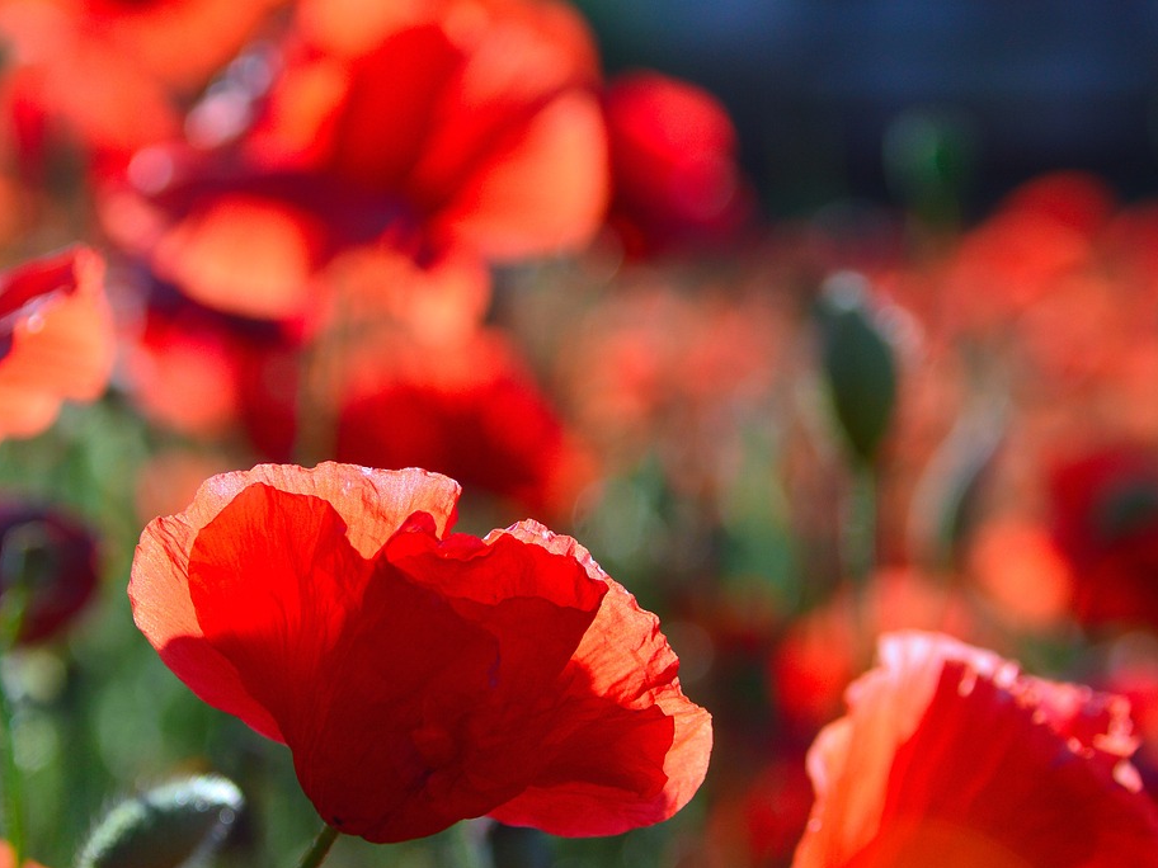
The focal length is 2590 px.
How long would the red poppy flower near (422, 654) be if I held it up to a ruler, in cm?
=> Roughly 5.7 centimetres.
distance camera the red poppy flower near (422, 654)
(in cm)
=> Estimated at 24.4 centimetres.
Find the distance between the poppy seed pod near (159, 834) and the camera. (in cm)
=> The depth is 25.5 centimetres.
